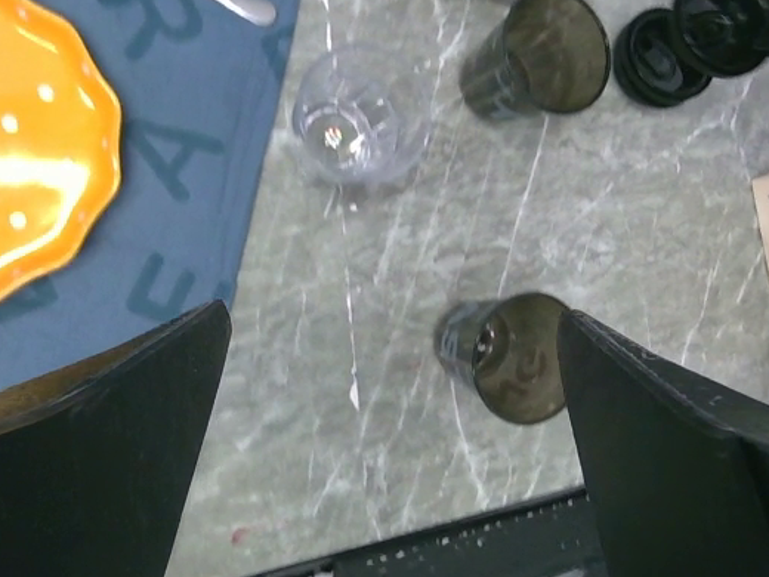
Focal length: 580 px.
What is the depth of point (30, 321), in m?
0.353
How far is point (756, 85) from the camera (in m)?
0.604
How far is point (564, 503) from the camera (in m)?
0.505
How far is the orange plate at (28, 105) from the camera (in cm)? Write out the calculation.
Real span ≈ 16.4 cm
Edge pixels: (31, 2), (31, 280)
Span in the image = 280 - 2 = 278 px
Distance = focal length · real span / span in the image = 580 · 16.4 / 278 = 34.2 cm
